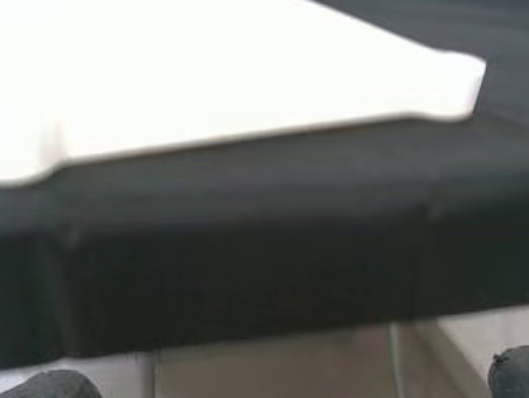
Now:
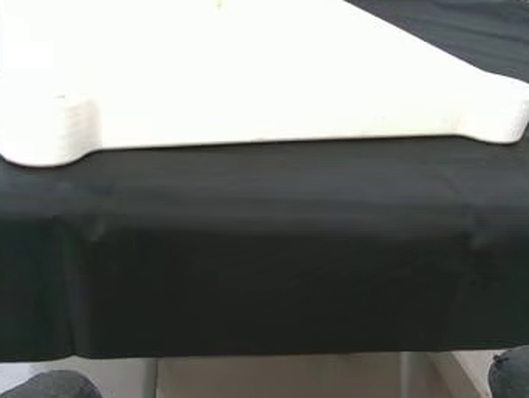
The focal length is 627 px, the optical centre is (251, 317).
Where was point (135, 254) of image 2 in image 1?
[110, 257]
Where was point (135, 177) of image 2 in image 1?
[103, 184]
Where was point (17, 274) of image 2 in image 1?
[1, 287]
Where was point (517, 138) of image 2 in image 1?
[469, 112]
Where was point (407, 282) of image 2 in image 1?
[371, 258]
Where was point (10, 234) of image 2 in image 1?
out of view
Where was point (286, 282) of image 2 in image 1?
[256, 269]
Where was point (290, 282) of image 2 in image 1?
[259, 269]
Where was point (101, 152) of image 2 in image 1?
[70, 166]
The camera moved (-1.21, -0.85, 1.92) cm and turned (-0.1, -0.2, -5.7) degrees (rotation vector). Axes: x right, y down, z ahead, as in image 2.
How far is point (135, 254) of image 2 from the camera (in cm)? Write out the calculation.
Match in image 1: (110, 257)
Lens distortion: small
Corrected for the turn = (110, 257) rotated by (0.1, 0.2, 5.7) degrees = (119, 242)
Parallax in x = 119 - 135 = -16 px
Pixels from centre = 119 - 251 = -132 px
Depth = (focal length · move right - pixels from centre · move ahead) / parallax = (627 · (-1.21) - (-132) · 1.92) / (-16) = (-758.67 - (-253.44)) / (-16) = -505.23 / (-16) = 31.6 cm
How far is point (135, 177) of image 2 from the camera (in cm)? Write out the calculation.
Match in image 1: (103, 184)
Lens distortion: small
Corrected for the turn = (103, 184) rotated by (0.1, 0.2, 5.7) degrees = (119, 169)
Parallax in x = 119 - 135 = -16 px
Pixels from centre = 119 - 251 = -132 px
Depth = (focal length · move right - pixels from centre · move ahead) / parallax = (627 · (-1.21) - (-132) · 1.92) / (-16) = (-758.67 - (-253.44)) / (-16) = -505.23 / (-16) = 31.6 cm
